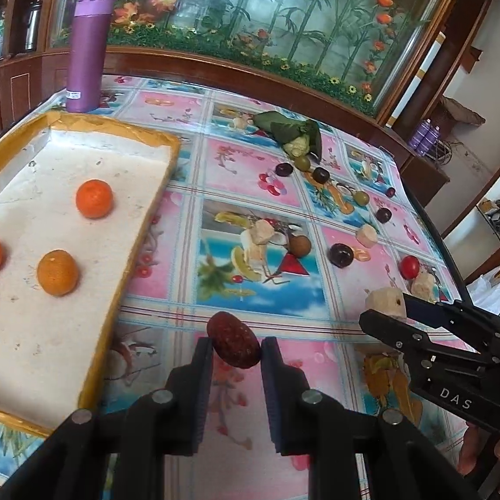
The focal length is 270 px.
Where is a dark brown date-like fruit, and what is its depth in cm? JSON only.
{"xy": [235, 344], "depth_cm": 11.7}
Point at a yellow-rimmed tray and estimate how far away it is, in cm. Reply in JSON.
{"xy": [29, 364], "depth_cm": 13.4}
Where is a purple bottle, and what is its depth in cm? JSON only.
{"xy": [425, 125], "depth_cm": 104.0}
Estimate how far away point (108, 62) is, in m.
0.83
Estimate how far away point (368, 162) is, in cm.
51.2
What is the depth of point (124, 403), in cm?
14.6
